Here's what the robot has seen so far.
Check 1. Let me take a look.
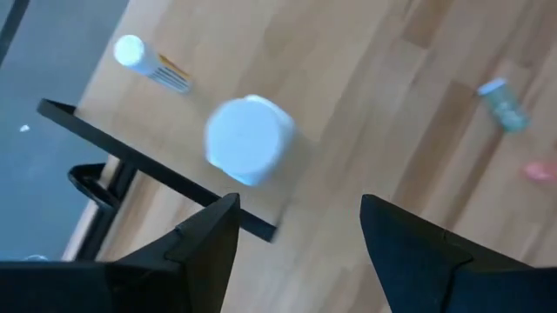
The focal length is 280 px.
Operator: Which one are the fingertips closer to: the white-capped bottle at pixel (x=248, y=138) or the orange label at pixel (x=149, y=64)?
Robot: The white-capped bottle, it's closer.
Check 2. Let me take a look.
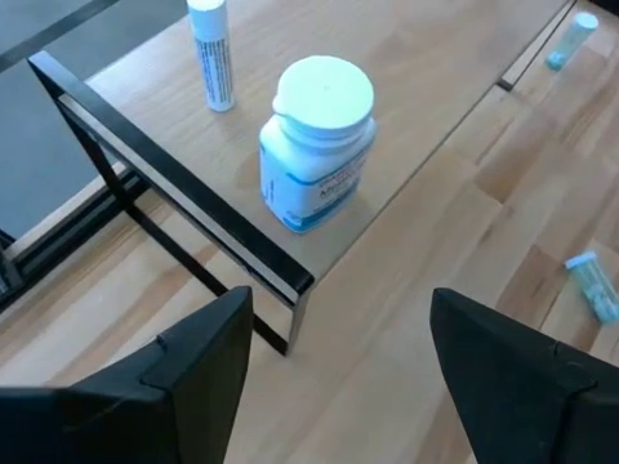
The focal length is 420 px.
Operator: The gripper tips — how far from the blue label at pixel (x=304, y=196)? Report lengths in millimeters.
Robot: That's about 92 millimetres.
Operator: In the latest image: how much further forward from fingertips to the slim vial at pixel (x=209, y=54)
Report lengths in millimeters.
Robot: About 144 millimetres along the axis.
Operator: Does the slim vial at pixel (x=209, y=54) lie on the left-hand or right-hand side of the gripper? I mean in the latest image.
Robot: Pretty sure it's left.
